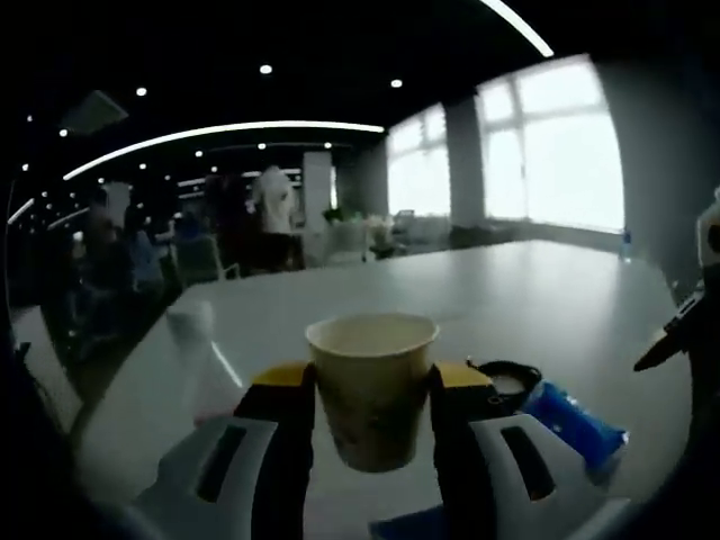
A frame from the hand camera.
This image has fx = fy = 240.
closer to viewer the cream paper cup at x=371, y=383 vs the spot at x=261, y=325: the cream paper cup at x=371, y=383
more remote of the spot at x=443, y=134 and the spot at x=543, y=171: the spot at x=443, y=134
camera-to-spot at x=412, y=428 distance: 4 inches
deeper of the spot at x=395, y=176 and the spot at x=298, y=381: the spot at x=395, y=176
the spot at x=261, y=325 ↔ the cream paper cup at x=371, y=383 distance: 17 inches
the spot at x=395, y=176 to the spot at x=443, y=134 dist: 54 inches
